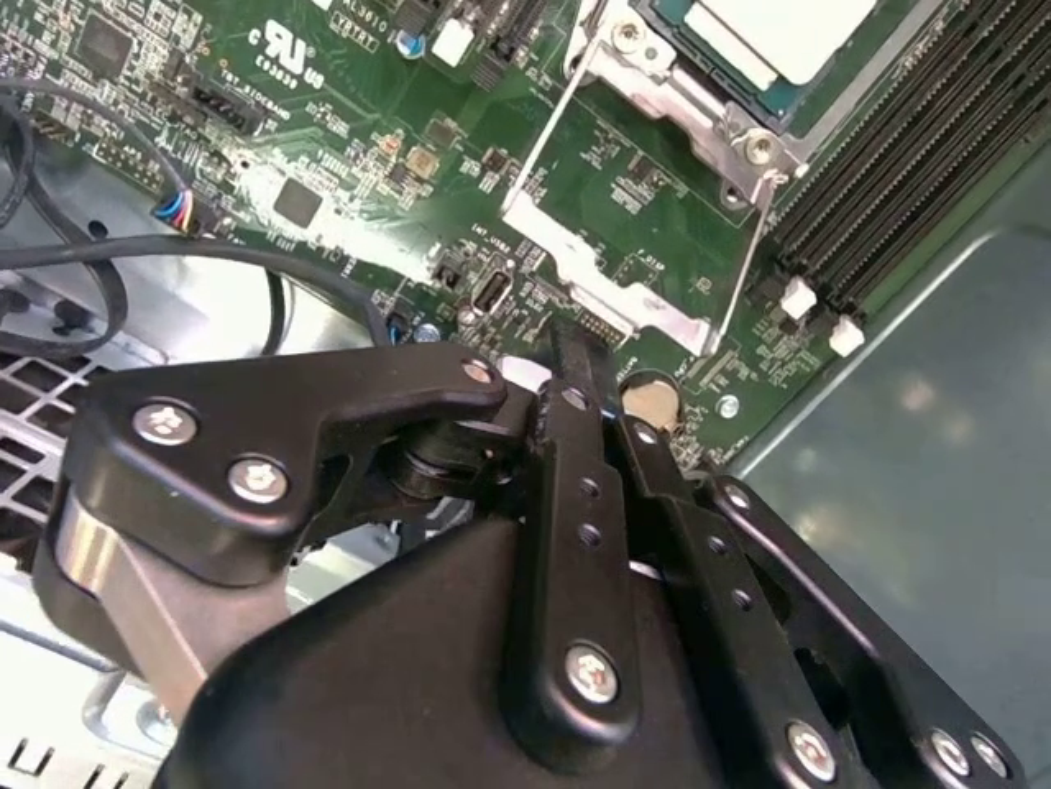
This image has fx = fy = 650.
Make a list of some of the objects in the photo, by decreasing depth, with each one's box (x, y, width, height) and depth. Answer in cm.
black cable: [259, 270, 28, 87]; 20.5 cm
black cable: [0, 235, 391, 110]; 18.6 cm
black cable: [0, 127, 128, 233]; 18.4 cm
black memory slot: [793, 10, 253, 261]; 17.8 cm
green motherboard: [0, 0, 1036, 467]; 17.7 cm
black memory slot: [823, 43, 228, 248]; 17.5 cm
black memory slot: [777, 0, 228, 248]; 16.9 cm
black cable: [0, 77, 189, 115]; 16.6 cm

